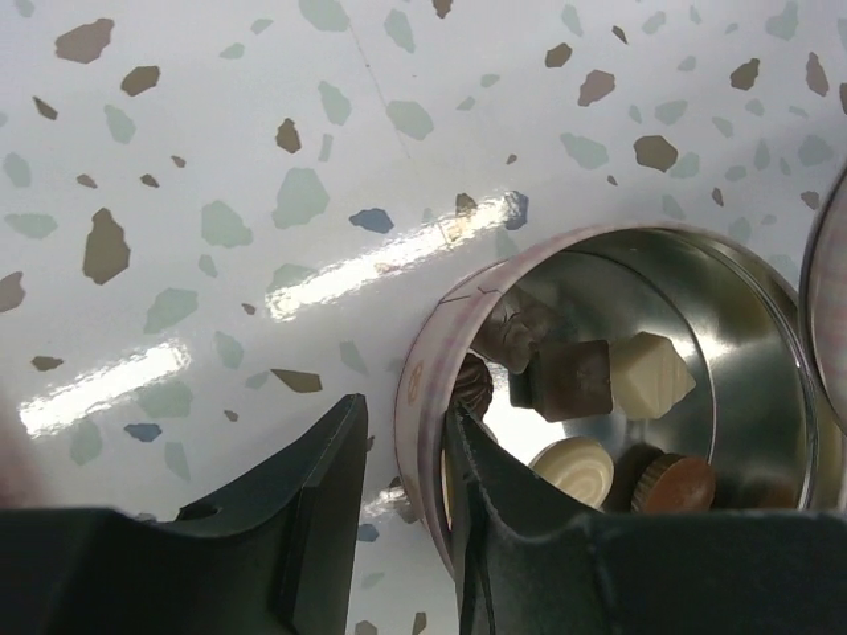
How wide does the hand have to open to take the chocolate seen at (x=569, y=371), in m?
0.028
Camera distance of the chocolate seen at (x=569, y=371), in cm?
18.0
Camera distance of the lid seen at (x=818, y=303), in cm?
14.3
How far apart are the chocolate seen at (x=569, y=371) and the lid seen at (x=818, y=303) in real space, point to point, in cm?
7.4
